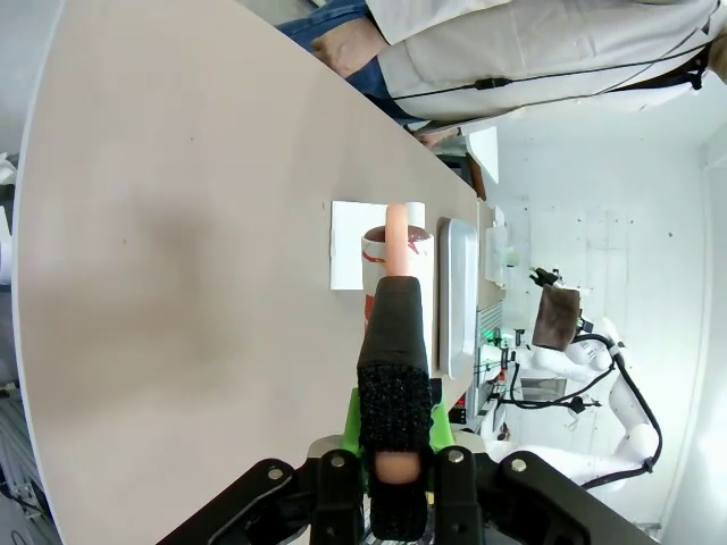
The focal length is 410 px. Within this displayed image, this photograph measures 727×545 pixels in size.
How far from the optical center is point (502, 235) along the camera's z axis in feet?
8.069

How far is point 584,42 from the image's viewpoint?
1.727 feet

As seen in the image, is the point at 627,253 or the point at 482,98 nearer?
the point at 482,98

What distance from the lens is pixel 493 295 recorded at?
2.586m

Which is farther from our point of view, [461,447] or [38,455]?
[38,455]

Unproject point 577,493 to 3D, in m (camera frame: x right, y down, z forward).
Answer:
(0.052, 0.052, 0.081)

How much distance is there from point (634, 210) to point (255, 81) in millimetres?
3902

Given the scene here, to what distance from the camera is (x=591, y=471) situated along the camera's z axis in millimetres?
882

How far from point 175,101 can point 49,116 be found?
0.341 ft

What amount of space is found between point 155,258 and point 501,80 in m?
0.608

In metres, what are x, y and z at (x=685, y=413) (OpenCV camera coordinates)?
(3.022, 1.270, 2.881)

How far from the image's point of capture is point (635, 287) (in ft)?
10.574

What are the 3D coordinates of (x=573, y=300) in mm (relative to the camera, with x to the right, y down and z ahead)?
(553, 57, 994)

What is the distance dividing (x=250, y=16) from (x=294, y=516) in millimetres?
392

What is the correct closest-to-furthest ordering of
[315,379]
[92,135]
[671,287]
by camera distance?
[92,135] → [315,379] → [671,287]

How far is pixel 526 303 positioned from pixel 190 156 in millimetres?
3626

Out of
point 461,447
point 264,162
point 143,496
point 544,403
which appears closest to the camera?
point 461,447

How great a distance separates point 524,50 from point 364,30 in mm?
261

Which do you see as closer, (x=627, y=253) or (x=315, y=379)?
(x=315, y=379)

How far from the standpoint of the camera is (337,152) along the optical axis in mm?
477

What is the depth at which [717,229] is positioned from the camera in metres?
2.629

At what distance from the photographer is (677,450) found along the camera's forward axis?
2891mm

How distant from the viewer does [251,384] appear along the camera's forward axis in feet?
1.159
